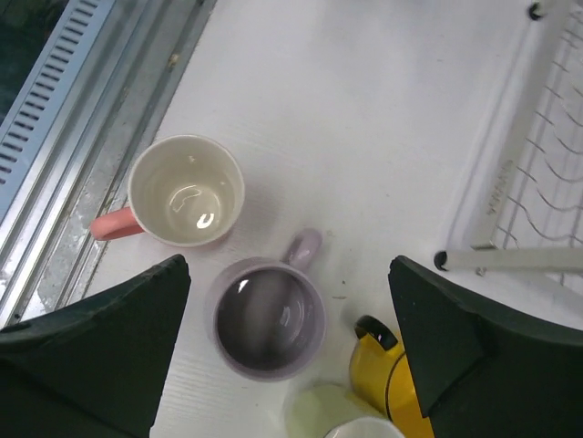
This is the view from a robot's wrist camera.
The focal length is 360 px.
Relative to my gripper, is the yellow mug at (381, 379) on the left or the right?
Right.
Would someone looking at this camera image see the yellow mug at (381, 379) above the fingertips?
No.
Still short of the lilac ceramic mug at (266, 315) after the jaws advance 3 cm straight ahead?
Yes.
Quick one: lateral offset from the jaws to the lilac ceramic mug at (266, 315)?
2.5 cm to the left.
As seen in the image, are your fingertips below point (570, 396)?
No.
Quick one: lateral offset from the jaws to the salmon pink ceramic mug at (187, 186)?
10.2 cm to the left.
